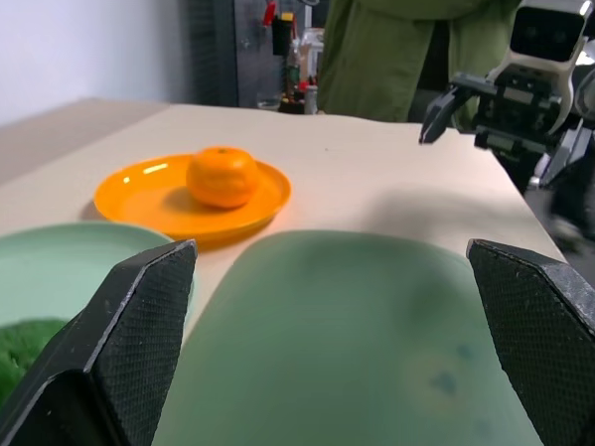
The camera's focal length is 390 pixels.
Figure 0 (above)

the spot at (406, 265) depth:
12.7 inches.
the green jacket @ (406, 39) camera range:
33.0 inches.
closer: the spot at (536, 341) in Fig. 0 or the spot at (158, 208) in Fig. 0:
The spot at (536, 341) in Fig. 0.
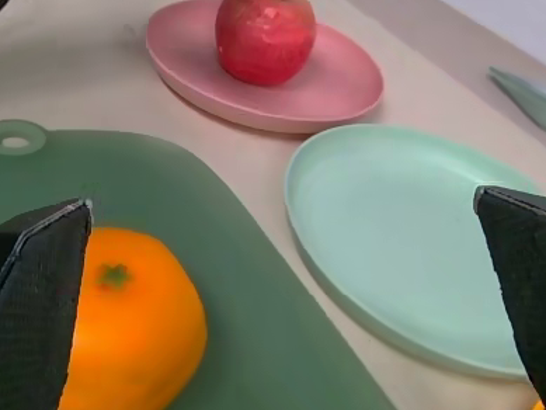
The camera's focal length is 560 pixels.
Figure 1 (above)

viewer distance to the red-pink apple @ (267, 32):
15.7 inches.
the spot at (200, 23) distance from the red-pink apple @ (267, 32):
4.1 inches.
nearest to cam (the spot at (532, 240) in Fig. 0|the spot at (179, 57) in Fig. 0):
The spot at (532, 240) in Fig. 0.
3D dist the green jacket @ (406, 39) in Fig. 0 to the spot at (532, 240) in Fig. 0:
24.7 inches.
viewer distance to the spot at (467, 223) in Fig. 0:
15.5 inches.
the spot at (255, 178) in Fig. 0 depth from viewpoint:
15.6 inches.
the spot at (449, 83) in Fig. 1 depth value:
21.3 inches.
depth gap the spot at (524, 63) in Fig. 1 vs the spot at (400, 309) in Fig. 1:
13.5 inches.
